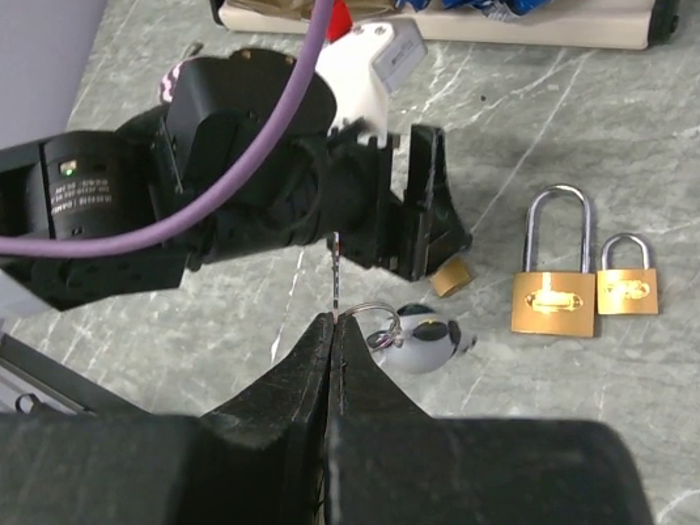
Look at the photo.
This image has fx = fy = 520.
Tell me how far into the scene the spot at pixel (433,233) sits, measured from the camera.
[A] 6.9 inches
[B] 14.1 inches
[B]
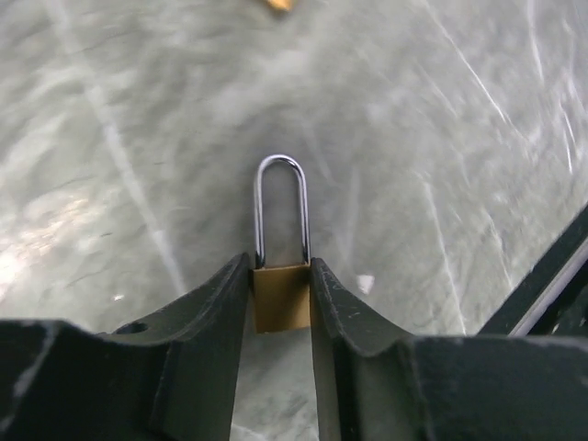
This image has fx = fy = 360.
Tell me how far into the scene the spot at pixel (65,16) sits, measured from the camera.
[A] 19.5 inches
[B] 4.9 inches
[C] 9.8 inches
[B]
